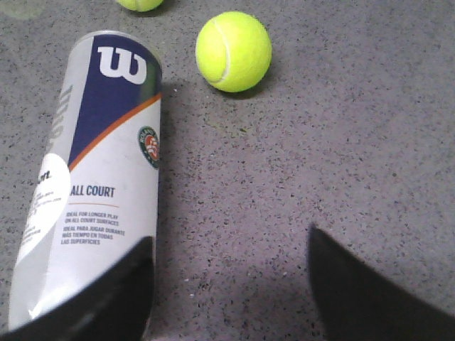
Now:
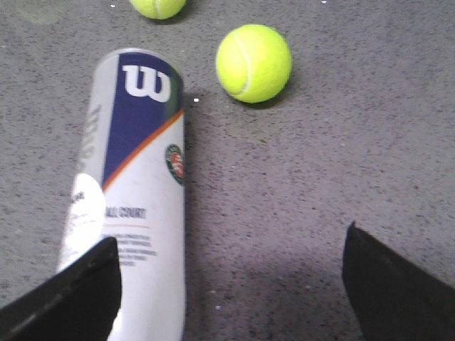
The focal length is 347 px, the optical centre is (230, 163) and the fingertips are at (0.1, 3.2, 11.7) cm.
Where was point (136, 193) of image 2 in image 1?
[105, 171]
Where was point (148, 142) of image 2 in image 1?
[120, 122]
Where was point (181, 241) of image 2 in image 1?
[152, 223]
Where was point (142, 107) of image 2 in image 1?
[116, 87]
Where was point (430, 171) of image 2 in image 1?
[408, 159]
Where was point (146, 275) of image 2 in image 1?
[111, 254]
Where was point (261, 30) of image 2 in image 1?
[242, 17]
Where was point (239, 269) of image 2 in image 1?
[215, 257]
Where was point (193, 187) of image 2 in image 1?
[169, 176]
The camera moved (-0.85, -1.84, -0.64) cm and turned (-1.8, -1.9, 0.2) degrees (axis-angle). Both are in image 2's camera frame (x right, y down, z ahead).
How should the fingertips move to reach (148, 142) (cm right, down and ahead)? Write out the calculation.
In image 1: (120, 122)
Lens distortion: small
Without the rotation = (120, 122) rotated by (1.8, 1.9, -0.2) degrees = (132, 112)
Parallax in y = 112 - 142 = -30 px
Pixels from centre = 112 - 163 = -51 px
Depth = (focal length * move down - pixels from centre * move ahead) / parallax = (347 * (-1.84) - (-51) * (-0.64)) / (-30) = (-638.48 - 32.64) / (-30) = -671.12 / (-30) = 22.4 cm
Right of the camera = (x - centre x) * depth / focal length = (148 - 230) * 22.4 / 347 = -5.3 cm
Down from the camera = (y - centre y) * depth / focal length = (142 - 163) * 22.4 / 347 = -1.4 cm
Offset = (right, down, depth) - fingertips = (-5.3, -1.4, 22.4) - (0.1, 3.2, 11.7) = (-5.4, -4.6, 10.7) cm
Between the fingers? no
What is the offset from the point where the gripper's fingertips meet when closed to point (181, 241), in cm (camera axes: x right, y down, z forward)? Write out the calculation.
In image 1: (152, 223)
Lens distortion: small
Without the rotation = (152, 223) rotated by (1.8, 1.9, -0.2) degrees = (165, 212)
Parallax in y = 212 - 241 = -29 px
Pixels from centre = 212 - 163 = 49 px
Depth = (focal length * move down - pixels from centre * move ahead) / parallax = (347 * (-1.84) - 49 * (-0.64)) / (-29) = (-638.48 - (-31.36)) / (-29) = -607.12 / (-29) = 20.9 cm
Right of the camera = (x - centre x) * depth / focal length = (181 - 230) * 20.9 / 347 = -3.0 cm
Down from the camera = (y - centre y) * depth / focal length = (241 - 163) * 20.9 / 347 = 4.7 cm
Offset = (right, down, depth) - fingertips = (-3.0, 4.7, 20.9) - (0.1, 3.2, 11.7) = (-3.1, 1.5, 9.2) cm
Between the fingers? no
